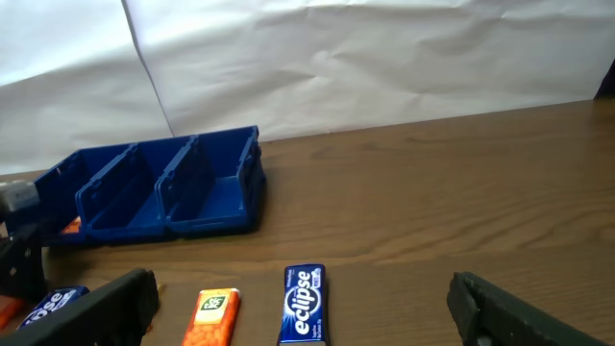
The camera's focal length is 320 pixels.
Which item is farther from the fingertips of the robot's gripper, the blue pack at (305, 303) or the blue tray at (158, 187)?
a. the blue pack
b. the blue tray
b
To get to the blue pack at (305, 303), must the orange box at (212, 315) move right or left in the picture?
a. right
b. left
a
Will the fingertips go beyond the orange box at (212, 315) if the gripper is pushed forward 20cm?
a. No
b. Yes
b
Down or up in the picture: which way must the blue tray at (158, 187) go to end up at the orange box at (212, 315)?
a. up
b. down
b
